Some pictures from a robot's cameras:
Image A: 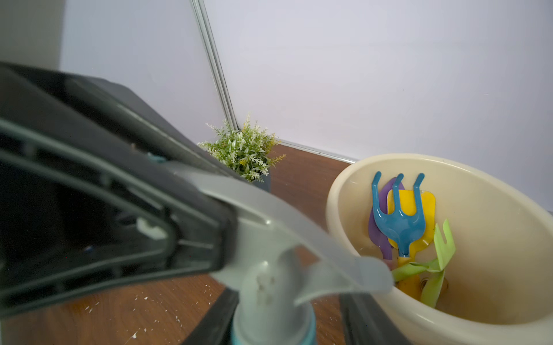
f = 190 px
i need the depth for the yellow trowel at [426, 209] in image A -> 28.2 cm.
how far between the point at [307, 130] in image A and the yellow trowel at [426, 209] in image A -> About 42.7 cm, straight-line.
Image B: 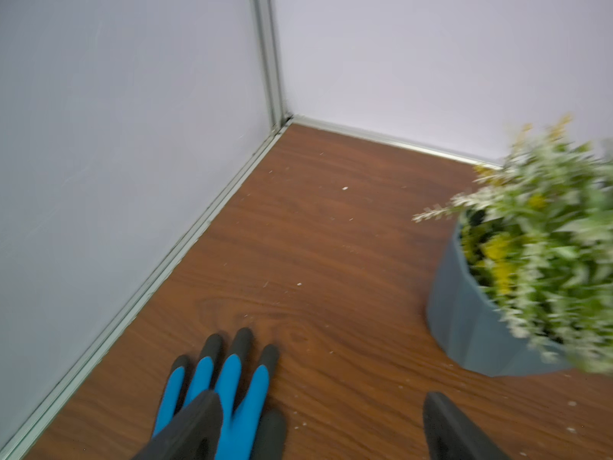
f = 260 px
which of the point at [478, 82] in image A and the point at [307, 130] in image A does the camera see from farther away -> Probably the point at [307, 130] in image A.
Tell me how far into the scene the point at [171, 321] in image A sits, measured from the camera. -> The camera is 32.6 cm from the point at [171, 321] in image A.
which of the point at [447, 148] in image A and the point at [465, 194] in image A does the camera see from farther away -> That's the point at [447, 148] in image A.
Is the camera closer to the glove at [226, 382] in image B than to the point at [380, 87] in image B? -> Yes
